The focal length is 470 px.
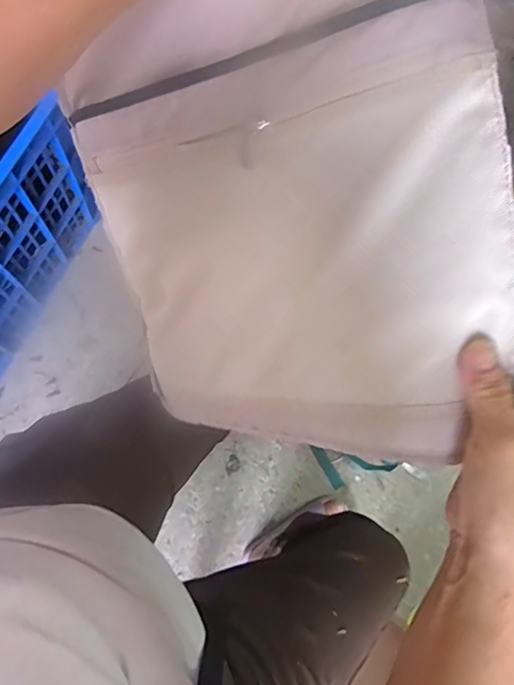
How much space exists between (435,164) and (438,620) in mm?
239

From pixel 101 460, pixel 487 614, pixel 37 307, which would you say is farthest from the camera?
pixel 37 307

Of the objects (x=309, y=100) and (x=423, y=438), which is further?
(x=423, y=438)

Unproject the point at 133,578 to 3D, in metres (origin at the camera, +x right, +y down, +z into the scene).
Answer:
(-0.099, 0.183, 0.408)

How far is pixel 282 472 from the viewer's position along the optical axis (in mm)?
1055

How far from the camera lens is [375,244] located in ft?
0.909

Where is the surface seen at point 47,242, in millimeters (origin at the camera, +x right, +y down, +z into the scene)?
(-456, -218, 981)

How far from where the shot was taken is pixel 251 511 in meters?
1.032

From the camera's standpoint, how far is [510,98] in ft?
1.289

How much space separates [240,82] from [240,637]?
1.641 feet

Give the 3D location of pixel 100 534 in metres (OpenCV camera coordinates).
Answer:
(-0.133, 0.158, 0.425)

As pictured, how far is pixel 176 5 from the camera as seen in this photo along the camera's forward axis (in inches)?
9.40

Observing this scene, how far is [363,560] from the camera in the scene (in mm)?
580

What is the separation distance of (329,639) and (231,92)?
514mm

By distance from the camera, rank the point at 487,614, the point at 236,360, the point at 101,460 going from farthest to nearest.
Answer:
1. the point at 101,460
2. the point at 236,360
3. the point at 487,614

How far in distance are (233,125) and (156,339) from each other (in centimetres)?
18.9

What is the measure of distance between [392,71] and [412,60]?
0.011 meters

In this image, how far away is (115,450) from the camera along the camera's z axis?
58.7 centimetres

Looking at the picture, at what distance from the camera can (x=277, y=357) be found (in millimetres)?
327

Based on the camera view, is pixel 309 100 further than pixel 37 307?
No

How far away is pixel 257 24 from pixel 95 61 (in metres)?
0.114

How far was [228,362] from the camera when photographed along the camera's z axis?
0.354 metres

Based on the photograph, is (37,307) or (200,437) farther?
(37,307)
